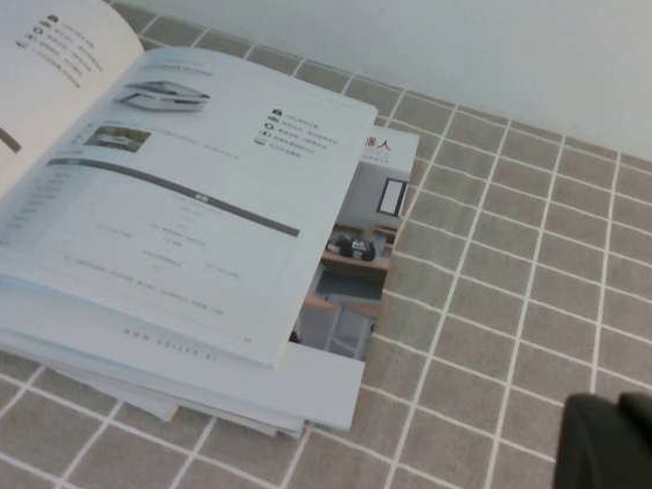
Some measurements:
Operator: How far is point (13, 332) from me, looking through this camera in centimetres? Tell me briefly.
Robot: Along the camera's viewing axis, point (13, 332) is 38.5 cm out.
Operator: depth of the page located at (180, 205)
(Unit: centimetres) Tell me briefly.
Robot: Seen from the camera, the page located at (180, 205) lies at a depth of 46.4 cm.
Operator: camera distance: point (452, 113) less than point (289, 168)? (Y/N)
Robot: N
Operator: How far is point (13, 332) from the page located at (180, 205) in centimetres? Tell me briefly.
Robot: The actual distance between point (13, 332) and the page located at (180, 205) is close to 13.0 cm.
